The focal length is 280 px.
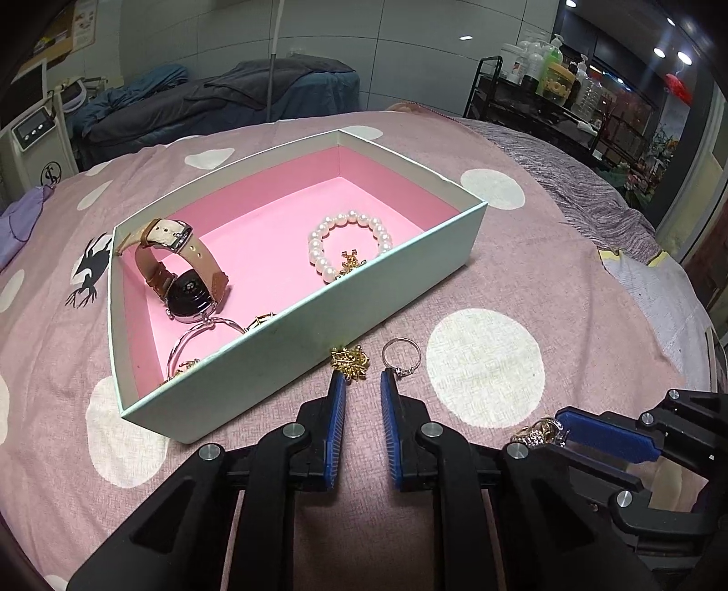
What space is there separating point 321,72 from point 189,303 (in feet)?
3.02

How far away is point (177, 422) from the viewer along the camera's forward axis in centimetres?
8.6

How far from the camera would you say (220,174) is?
0.553ft

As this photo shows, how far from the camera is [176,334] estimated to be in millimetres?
139

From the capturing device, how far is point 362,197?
21.9 centimetres

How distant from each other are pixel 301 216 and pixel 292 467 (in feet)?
0.59

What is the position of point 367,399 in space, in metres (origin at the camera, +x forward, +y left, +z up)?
(0.122, -0.001, -0.042)

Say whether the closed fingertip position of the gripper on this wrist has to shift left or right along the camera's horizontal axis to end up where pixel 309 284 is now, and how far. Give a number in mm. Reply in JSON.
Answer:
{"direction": "left", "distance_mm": 32}

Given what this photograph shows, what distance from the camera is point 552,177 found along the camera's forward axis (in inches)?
12.04

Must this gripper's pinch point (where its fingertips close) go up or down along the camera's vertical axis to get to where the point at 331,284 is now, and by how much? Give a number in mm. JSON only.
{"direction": "up", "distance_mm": 43}

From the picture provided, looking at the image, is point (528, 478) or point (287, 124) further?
point (287, 124)

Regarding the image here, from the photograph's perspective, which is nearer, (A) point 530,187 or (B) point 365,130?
(A) point 530,187

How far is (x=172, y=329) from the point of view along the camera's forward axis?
14.0 centimetres

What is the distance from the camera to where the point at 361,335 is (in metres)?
0.14

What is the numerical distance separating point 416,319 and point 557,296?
10.5 cm

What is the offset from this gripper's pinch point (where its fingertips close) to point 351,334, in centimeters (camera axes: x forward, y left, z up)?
(0.2, 0.6, 2.1)

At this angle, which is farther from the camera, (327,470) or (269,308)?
(269,308)

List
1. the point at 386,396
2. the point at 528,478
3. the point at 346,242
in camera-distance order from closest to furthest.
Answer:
the point at 528,478, the point at 386,396, the point at 346,242

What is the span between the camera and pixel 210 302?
0.14m

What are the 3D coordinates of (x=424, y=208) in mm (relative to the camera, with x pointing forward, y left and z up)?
(181, -41, 67)

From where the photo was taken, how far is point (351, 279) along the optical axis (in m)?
0.10

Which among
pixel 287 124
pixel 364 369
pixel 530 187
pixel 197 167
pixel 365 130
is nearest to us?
pixel 364 369

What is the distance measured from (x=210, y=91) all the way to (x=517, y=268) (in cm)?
91.6

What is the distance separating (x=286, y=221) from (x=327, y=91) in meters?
0.79

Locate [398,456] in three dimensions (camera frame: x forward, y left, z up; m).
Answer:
(0.074, -0.010, -0.044)

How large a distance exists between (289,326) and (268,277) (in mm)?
80

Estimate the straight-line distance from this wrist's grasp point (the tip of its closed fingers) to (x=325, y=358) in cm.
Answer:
2.1
